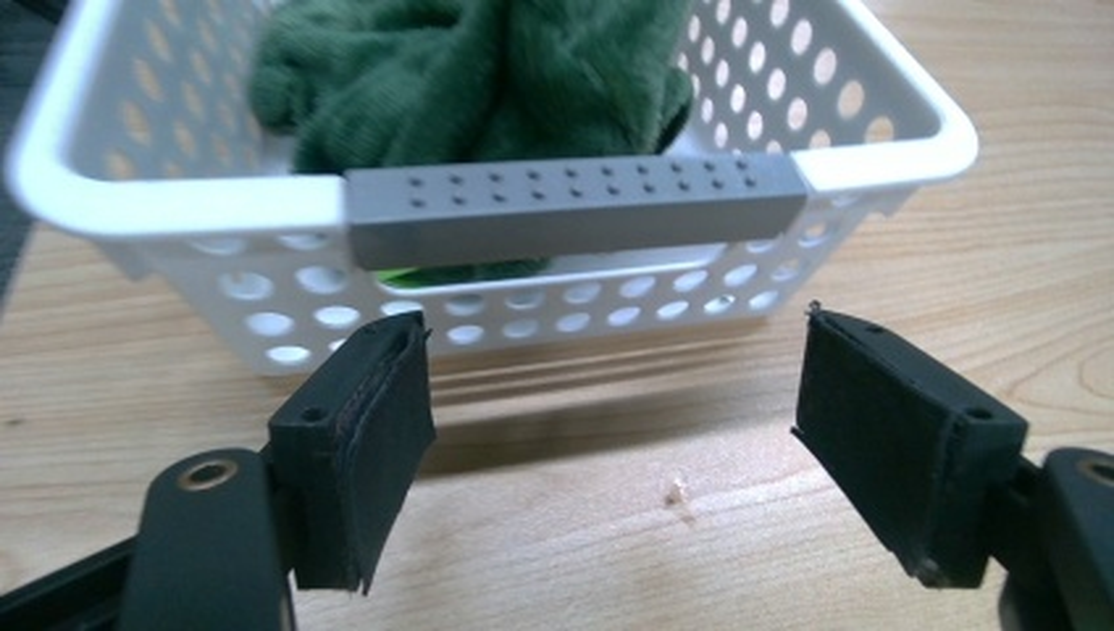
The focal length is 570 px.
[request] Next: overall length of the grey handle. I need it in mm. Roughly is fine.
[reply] 79 millimetres
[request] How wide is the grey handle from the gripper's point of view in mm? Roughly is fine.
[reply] 16 millimetres
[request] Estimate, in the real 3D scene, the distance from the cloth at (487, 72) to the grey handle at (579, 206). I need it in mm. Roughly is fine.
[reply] 64 millimetres
